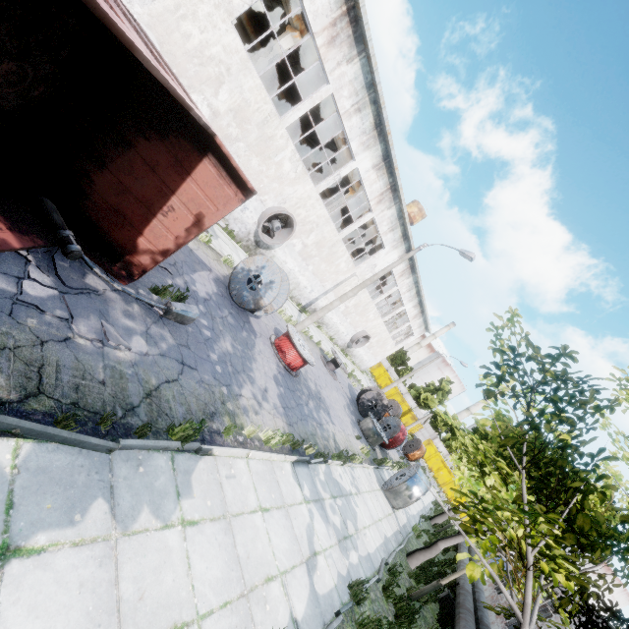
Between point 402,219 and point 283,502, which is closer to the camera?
point 283,502

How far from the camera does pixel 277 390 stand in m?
10.2

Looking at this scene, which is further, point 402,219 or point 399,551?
point 402,219

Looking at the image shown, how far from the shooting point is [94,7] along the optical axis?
200 cm

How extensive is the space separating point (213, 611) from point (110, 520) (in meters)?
1.77

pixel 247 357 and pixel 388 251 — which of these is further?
pixel 388 251

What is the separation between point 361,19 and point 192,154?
11.9m

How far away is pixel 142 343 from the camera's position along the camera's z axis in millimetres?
5586

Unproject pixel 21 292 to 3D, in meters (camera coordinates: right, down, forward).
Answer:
(-3.77, -0.28, 4.04)

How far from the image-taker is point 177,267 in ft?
28.9

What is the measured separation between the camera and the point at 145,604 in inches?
127

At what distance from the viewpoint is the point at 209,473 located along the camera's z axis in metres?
5.20

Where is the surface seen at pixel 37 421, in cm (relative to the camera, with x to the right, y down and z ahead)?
(-295, 114, 335)

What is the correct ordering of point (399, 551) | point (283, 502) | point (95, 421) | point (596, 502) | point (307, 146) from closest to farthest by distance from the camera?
point (95, 421), point (283, 502), point (596, 502), point (399, 551), point (307, 146)

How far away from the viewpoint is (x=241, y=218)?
16.9 meters

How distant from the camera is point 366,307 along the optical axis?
2892 centimetres

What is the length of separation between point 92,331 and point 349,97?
49.4 ft

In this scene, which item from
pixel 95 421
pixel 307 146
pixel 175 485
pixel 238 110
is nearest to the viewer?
pixel 95 421

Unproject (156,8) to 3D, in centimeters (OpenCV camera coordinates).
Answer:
(-504, -978, 1005)

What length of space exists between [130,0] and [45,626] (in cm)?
1458

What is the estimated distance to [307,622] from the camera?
5.14 metres

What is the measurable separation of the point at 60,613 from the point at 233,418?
166 inches

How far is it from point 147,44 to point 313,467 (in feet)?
31.1
